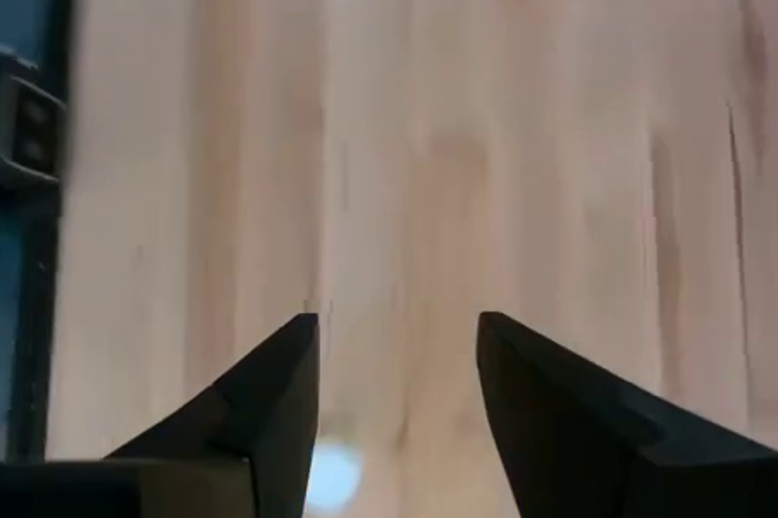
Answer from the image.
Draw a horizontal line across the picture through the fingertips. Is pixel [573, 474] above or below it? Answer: Below
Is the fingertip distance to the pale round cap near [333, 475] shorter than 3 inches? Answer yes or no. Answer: No
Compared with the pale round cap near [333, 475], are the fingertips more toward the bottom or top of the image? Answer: Top
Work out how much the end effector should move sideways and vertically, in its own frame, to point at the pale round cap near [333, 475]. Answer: Left 0.9 inches; down 6.0 inches
